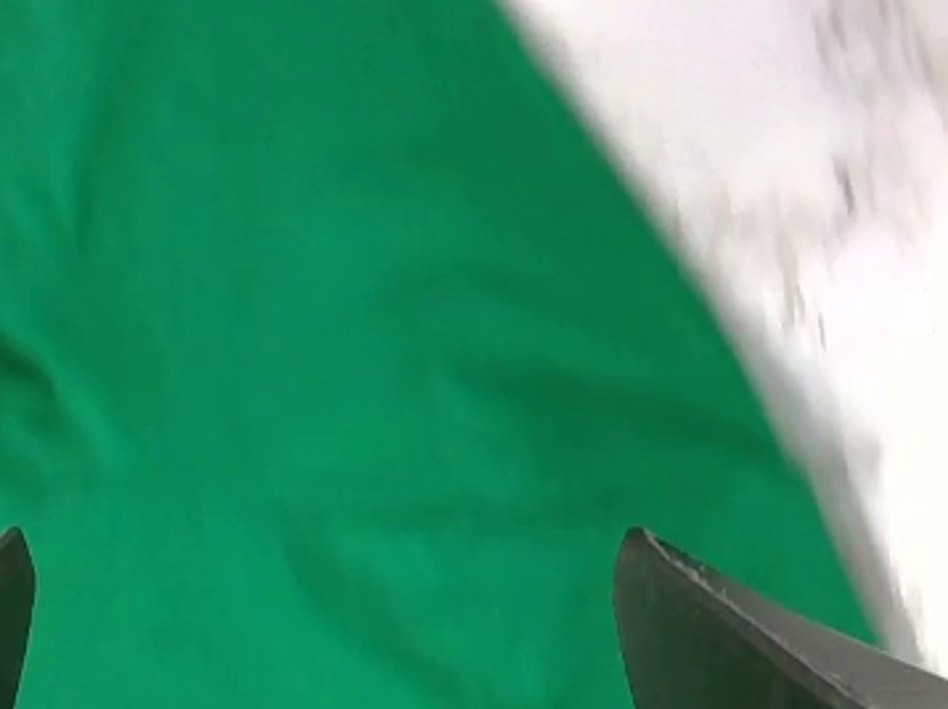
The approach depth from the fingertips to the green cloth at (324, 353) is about 8.6 centimeters.
